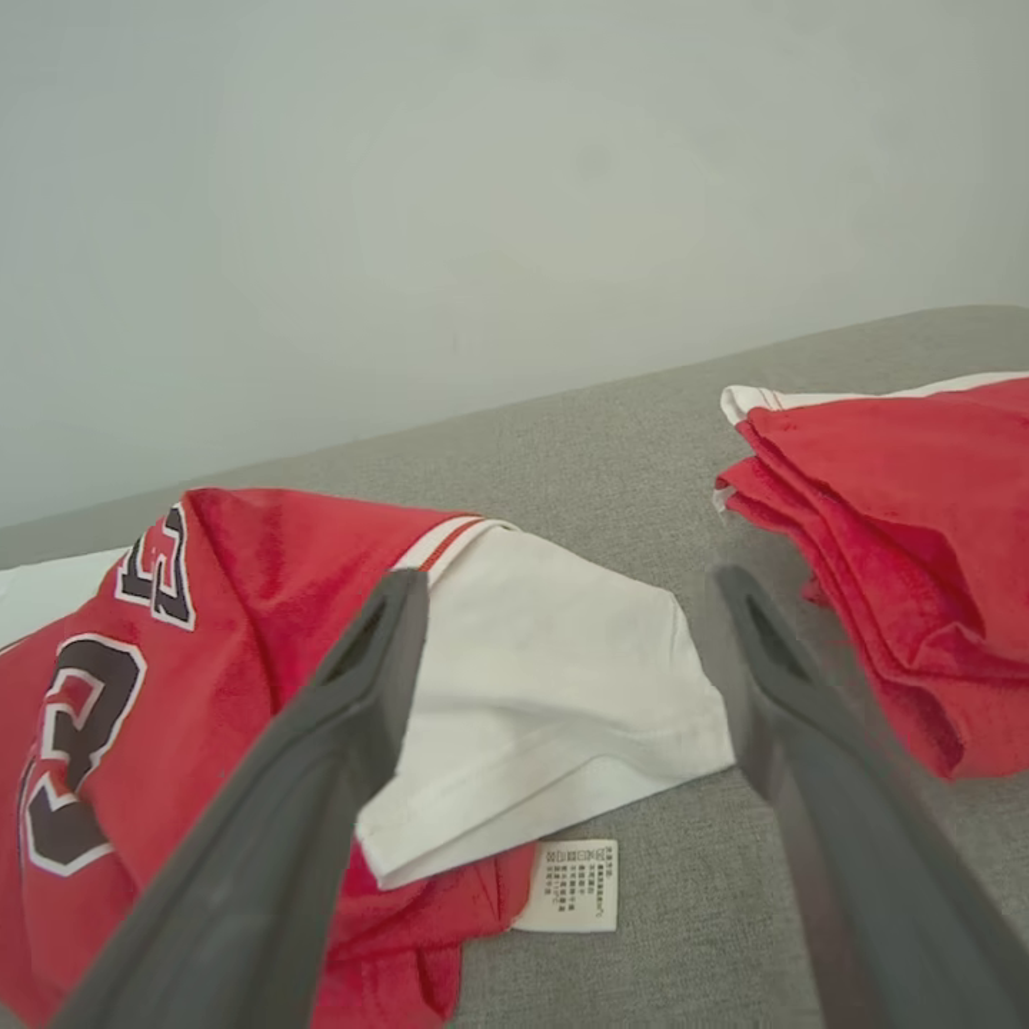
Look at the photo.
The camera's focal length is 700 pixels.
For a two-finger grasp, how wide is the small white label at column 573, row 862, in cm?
2.4

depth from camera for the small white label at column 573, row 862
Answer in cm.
20.2

